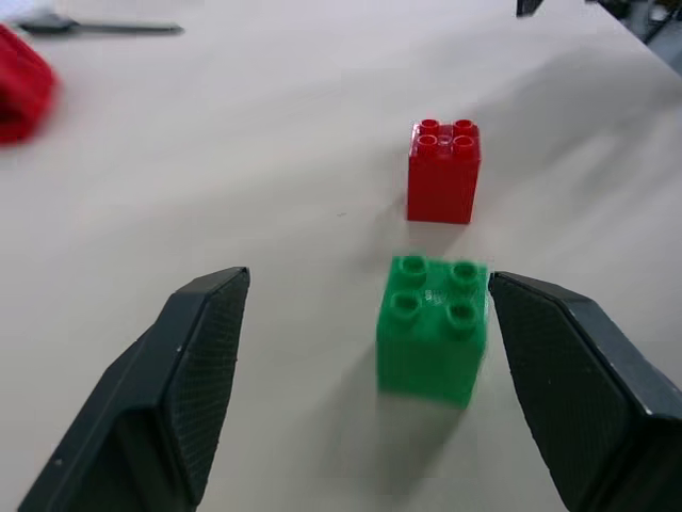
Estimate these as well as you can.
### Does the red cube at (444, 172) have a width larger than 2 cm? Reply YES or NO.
YES

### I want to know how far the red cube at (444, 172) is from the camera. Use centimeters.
19.0 cm

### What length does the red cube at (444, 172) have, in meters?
0.047 m

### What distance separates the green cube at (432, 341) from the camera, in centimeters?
12.1 cm

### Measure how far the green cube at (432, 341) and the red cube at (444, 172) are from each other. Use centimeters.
9.5 cm

